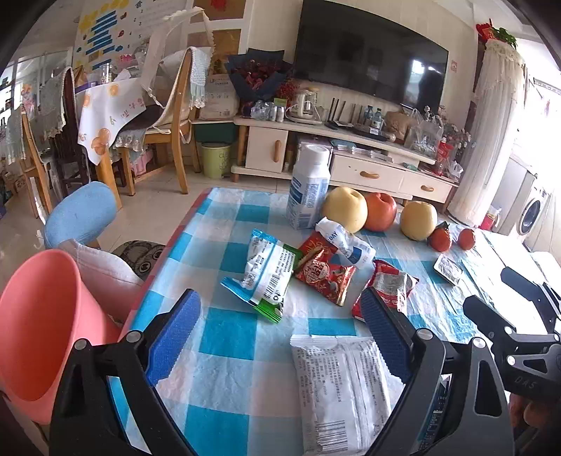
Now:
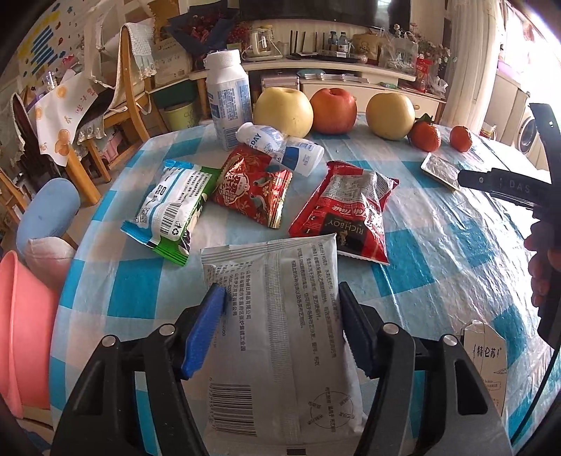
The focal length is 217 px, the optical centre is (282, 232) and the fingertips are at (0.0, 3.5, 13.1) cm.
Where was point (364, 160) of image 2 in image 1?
[396, 258]
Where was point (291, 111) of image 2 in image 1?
[355, 214]
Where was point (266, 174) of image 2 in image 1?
[341, 267]
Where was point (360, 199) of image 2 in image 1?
[396, 293]
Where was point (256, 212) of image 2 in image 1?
[330, 293]
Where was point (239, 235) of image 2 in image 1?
[316, 307]
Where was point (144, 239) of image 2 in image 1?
[246, 297]
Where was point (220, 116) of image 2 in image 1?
[301, 203]
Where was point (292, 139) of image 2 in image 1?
[354, 238]
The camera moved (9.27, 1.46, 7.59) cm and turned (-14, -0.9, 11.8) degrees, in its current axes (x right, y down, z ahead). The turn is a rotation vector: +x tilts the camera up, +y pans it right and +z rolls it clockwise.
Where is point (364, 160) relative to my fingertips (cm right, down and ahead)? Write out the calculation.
In image 1: (396, 258)
Lens distortion: too large to triangulate
Depth ≈ 25.1 cm
Right of the camera ≈ 10.5 cm
Down from the camera ≈ -9.2 cm
From the fingertips = (right, down, depth) - fingertips = (10.5, -9.2, 25.1) - (0.0, 3.5, 13.1) = (10.5, -12.7, 12.0) cm
Between the fingers? no
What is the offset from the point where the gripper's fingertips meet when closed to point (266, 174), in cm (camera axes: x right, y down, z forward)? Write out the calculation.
In image 1: (341, 267)
Lens distortion: small
Without the rotation = (341, 267) rotated by (14, 0.9, -11.8) degrees = (345, 201)
Shift in x = 345 - 266 = 79 px
Pixels from centre = 345 - 282 = 63 px
Depth = (focal length × move right - pixels from centre × move ahead) / shift = (217 × 9.27 - 63 × 7.59) / 79 = (2011.59 - 478.17) / 79 = 1533.42 / 79 = 19.4 cm
Right of the camera = (x - centre x) × depth / focal length = (266 - 282) × 19.4 / 217 = -1.4 cm
Down from the camera = (y - centre y) × depth / focal length = (174 - 232) × 19.4 / 217 = -5.2 cm
From the fingertips = (right, down, depth) - fingertips = (-1.4, -5.2, 19.4) - (0.0, 3.5, 13.1) = (-1.4, -8.7, 6.3) cm
Between the fingers? no
